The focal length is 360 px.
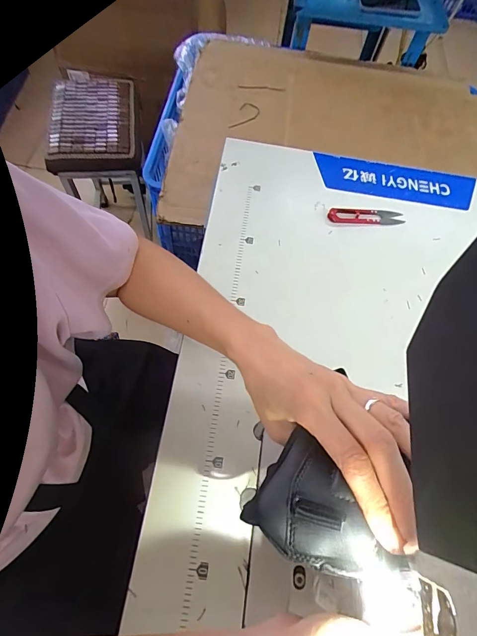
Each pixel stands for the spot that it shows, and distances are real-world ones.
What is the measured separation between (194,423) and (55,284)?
222 millimetres

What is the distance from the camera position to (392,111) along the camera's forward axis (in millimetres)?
915

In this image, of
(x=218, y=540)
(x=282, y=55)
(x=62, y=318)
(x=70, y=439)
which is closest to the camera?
(x=62, y=318)

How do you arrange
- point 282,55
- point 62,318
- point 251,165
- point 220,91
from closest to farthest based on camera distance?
point 62,318 < point 251,165 < point 220,91 < point 282,55

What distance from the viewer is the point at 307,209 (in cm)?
54.0

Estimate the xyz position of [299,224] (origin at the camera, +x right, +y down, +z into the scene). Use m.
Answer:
(0.090, -0.139, 0.529)

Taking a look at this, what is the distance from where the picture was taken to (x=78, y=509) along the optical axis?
1.763 feet

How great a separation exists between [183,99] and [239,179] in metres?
0.431

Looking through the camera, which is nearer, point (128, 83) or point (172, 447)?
point (172, 447)

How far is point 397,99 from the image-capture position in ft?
2.977

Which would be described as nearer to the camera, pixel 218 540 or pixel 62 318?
pixel 62 318

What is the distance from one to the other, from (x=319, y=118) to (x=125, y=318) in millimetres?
858

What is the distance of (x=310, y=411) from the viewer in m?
0.232

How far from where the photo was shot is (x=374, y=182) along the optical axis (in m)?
0.592

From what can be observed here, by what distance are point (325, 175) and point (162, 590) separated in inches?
23.77

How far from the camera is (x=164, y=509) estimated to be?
0.370m

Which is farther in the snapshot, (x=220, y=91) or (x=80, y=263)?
(x=220, y=91)

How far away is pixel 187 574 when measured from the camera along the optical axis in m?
0.350

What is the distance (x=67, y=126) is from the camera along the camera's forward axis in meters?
0.893

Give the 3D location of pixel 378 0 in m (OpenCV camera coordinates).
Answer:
(0.389, -0.883, 0.994)

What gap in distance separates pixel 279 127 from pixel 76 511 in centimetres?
91.4

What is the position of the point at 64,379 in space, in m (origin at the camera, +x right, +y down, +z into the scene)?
(-0.216, 0.076, 0.444)

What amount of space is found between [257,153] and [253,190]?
73mm
